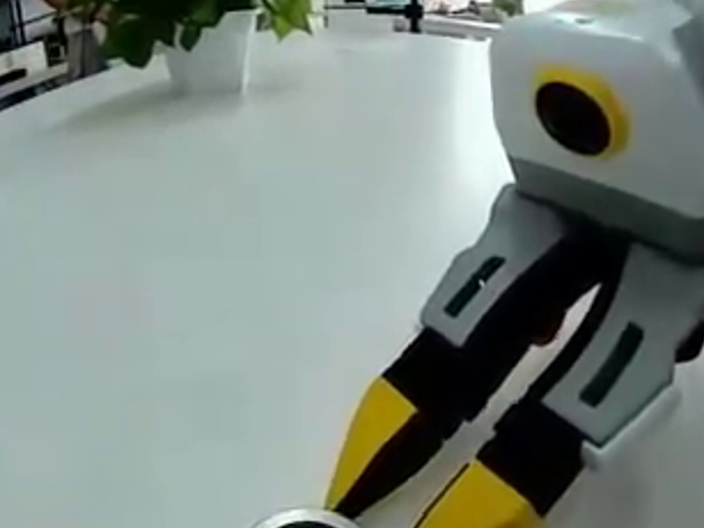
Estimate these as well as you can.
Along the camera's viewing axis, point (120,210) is 34.4 cm out.
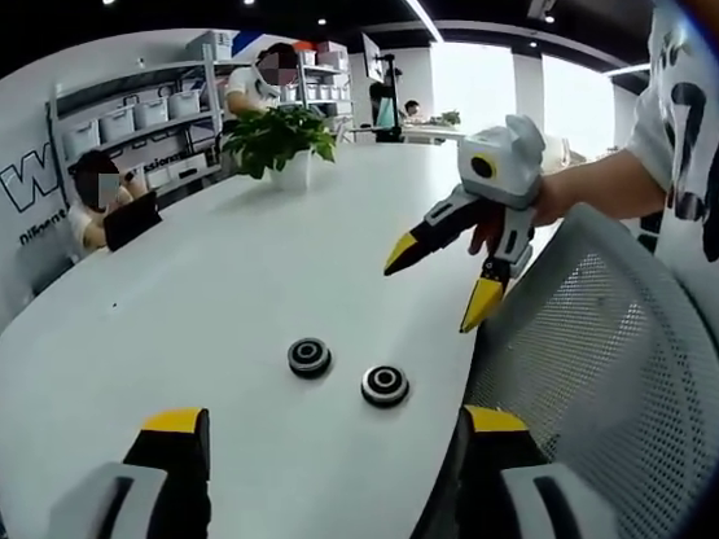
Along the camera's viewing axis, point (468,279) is 38.8 cm out.
